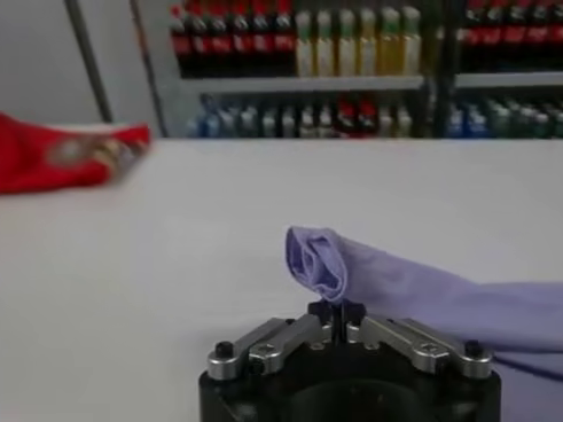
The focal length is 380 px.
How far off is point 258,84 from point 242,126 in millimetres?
188

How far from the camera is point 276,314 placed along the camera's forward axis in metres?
0.313

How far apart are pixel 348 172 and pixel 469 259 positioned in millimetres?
215

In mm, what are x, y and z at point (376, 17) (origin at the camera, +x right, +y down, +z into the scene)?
(321, -647, 1251)

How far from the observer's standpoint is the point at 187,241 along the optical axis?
0.411 m

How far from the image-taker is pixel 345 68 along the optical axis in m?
1.303

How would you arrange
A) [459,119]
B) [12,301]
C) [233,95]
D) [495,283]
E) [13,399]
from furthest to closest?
[233,95], [459,119], [12,301], [495,283], [13,399]

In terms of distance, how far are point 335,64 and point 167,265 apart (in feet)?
3.692

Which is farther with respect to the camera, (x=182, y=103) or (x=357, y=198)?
(x=182, y=103)

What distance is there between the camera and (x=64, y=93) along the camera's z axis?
215.3 centimetres

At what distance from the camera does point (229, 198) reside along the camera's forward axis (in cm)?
48.0

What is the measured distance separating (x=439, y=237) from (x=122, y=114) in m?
2.215

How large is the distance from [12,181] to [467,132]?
134.1 centimetres

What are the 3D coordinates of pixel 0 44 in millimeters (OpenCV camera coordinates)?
(-1430, -851, 2065)

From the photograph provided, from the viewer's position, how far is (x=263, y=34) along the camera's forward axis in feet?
4.230

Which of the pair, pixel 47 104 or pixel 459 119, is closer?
pixel 459 119

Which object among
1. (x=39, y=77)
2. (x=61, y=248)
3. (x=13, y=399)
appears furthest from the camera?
(x=39, y=77)

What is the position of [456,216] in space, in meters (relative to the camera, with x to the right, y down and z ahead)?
(0.197, 0.006, 0.408)

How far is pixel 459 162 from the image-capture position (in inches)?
20.14

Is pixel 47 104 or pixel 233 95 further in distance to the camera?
pixel 47 104

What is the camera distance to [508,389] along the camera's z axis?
238 mm

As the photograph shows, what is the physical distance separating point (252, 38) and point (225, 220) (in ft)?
3.429

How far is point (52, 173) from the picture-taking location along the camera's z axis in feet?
1.703
